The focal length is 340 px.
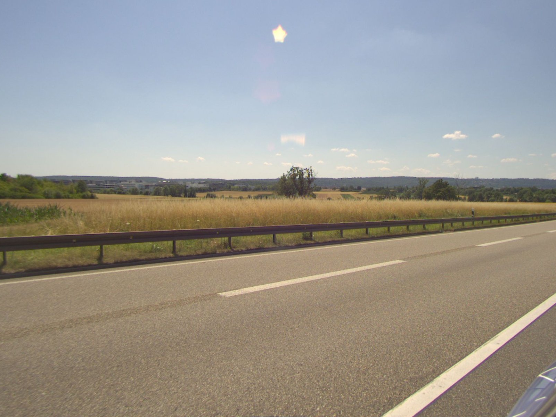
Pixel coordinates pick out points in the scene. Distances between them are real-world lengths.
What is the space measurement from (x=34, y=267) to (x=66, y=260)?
70 centimetres

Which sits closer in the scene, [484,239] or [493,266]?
[493,266]

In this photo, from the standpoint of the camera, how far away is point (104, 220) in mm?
11540

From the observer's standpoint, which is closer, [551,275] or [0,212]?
[551,275]

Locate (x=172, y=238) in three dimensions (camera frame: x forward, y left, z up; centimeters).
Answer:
(979, 300, -81)

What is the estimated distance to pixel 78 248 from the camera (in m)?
9.08

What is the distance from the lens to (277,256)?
1020 cm

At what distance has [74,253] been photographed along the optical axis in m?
8.80

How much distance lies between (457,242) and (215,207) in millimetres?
10464

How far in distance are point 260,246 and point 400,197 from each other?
909 inches

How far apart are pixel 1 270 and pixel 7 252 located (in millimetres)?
853

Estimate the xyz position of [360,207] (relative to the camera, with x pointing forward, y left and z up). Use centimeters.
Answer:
(2139, -511, 6)

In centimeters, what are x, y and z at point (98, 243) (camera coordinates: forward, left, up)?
(851, 447, -85)

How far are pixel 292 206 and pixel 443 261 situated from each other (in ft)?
31.3

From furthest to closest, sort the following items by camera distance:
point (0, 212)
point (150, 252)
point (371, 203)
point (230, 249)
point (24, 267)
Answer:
point (371, 203), point (0, 212), point (230, 249), point (150, 252), point (24, 267)

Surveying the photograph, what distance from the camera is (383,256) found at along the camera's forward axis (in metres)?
10.4

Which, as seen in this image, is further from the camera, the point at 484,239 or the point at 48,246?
the point at 484,239

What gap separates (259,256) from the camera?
1016cm

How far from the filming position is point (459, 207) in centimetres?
3168

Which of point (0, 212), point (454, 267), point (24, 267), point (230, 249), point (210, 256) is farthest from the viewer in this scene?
point (0, 212)

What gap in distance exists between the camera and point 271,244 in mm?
12179

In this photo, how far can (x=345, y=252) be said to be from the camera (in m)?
11.3

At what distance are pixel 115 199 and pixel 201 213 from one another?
12.9ft
